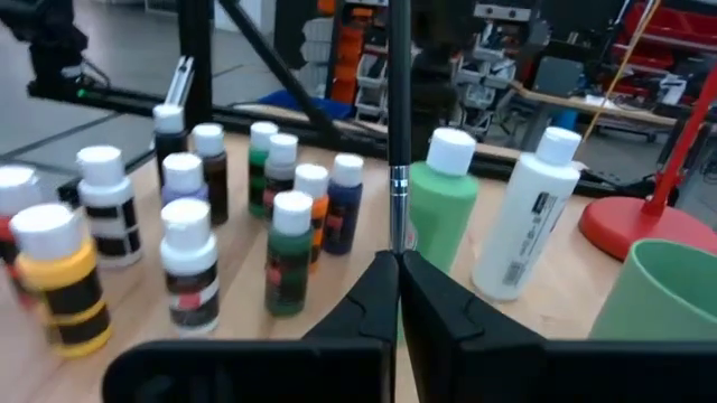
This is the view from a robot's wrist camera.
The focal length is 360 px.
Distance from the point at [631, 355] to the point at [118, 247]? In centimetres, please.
Around 34.0 centimetres, point to point.

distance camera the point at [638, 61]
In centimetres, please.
Looks like 358.1 centimetres.

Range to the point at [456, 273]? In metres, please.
The depth is 0.372 metres.

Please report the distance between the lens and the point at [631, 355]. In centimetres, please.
3.4 centimetres from the camera.

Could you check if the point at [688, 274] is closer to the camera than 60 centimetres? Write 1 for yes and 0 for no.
1

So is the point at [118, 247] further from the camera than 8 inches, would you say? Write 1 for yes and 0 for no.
1

